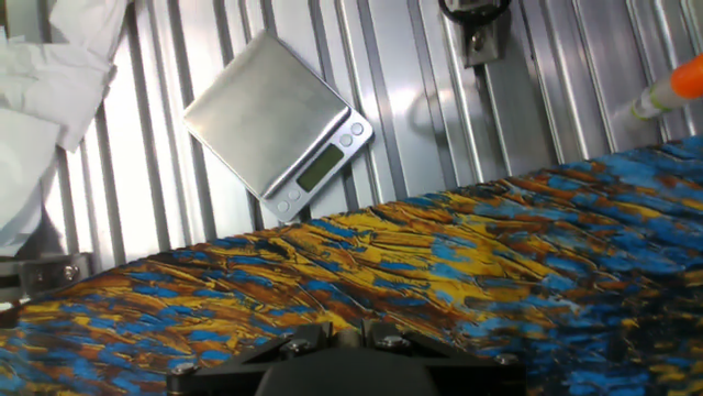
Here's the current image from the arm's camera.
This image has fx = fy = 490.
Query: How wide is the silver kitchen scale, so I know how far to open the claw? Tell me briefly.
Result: roughly 12.1cm
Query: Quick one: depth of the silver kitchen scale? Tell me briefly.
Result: 38.9cm.
